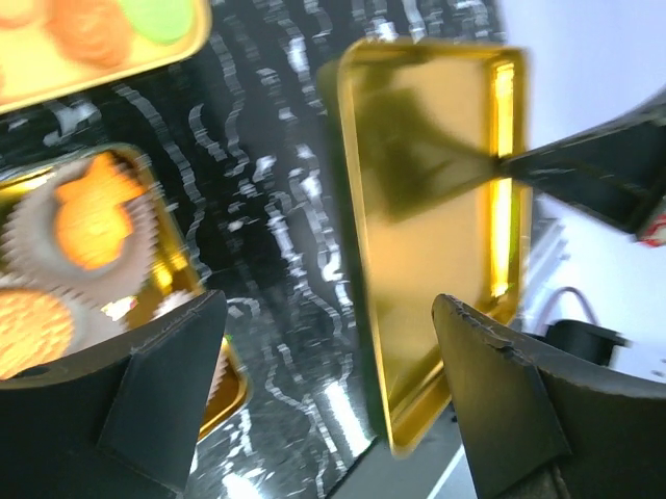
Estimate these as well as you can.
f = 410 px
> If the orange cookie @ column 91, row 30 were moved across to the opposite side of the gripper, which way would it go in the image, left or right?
Right
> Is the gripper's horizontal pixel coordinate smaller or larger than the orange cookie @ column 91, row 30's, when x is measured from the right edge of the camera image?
Smaller
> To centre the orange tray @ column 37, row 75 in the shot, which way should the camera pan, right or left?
Left
